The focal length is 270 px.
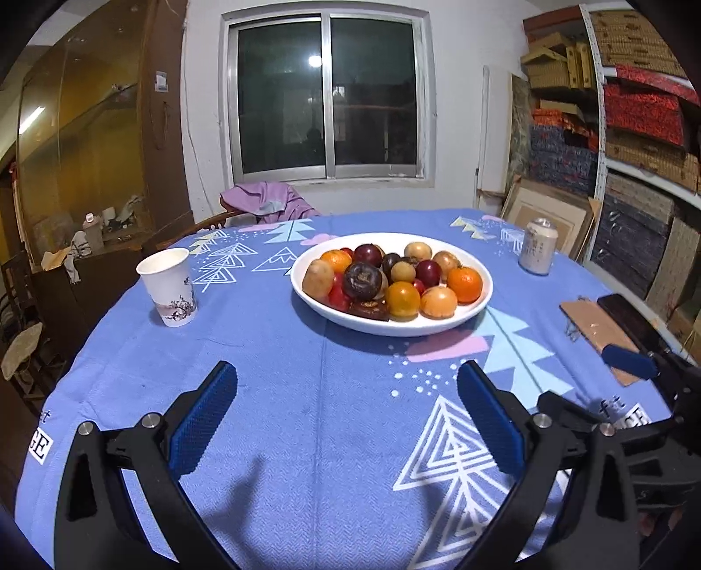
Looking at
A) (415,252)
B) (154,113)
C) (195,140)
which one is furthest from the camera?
(195,140)

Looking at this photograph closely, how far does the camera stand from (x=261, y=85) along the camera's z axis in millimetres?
1144

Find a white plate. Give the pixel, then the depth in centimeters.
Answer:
(418,326), 22.7 centimeters

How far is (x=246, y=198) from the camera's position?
1.078m

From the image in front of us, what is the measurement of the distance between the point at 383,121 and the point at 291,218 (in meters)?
0.835

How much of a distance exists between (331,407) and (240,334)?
13.9cm

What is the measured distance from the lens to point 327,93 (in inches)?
46.66

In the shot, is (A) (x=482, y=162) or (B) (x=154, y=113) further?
(A) (x=482, y=162)

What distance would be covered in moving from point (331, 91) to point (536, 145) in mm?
1267

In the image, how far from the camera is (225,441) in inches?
6.55

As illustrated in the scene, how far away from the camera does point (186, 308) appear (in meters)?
0.291

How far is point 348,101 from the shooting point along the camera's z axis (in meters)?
1.236

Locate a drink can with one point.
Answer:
(538, 247)

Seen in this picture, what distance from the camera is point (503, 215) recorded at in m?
1.386

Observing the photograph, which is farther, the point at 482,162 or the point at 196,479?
the point at 482,162

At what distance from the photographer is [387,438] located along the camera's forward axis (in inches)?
6.87

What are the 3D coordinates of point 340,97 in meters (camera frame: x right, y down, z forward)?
(-0.034, -1.057, 1.218)

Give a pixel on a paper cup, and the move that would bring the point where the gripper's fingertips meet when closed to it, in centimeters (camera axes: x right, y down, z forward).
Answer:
(169, 287), offset (-20.4, -3.6, 13.2)

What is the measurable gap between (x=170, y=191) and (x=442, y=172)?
1459 millimetres

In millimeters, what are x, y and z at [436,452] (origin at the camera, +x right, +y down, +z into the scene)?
(64, 117, 159)
